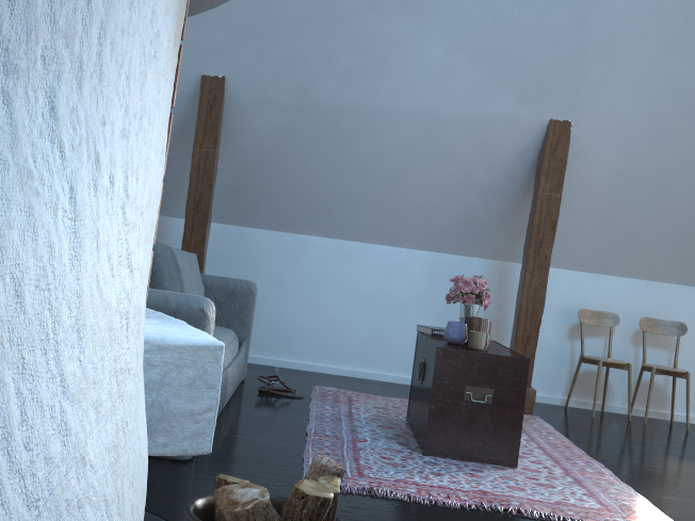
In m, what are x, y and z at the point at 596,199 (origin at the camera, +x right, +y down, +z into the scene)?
(1.66, -0.41, 6.36)

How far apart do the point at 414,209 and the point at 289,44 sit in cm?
149

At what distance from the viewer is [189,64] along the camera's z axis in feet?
19.3

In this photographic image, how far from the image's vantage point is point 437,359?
431 cm

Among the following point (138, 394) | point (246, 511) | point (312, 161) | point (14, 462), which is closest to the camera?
point (14, 462)

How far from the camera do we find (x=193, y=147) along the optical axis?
19.7 feet

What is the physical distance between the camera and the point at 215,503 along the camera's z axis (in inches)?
73.6

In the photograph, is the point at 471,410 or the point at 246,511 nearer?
the point at 246,511

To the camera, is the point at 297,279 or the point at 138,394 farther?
the point at 297,279

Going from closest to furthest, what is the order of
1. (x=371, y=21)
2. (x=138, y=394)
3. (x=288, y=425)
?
(x=138, y=394), (x=288, y=425), (x=371, y=21)

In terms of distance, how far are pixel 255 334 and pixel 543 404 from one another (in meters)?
2.07

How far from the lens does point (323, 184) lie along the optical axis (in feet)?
21.1

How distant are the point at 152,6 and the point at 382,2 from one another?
4.39 m

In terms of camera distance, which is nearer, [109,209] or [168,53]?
[109,209]

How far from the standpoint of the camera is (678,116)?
5.91 metres

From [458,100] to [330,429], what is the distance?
2405 millimetres

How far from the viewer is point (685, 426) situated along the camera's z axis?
21.6 feet

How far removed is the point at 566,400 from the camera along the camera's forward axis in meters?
6.77

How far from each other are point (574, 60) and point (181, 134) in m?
2.56

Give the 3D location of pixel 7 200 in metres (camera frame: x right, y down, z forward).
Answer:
(-0.33, -0.06, 0.92)

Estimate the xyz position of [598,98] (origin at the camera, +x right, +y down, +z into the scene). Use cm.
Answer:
(155, -100, 586)

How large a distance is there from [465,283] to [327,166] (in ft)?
5.78

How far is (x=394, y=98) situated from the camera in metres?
5.95
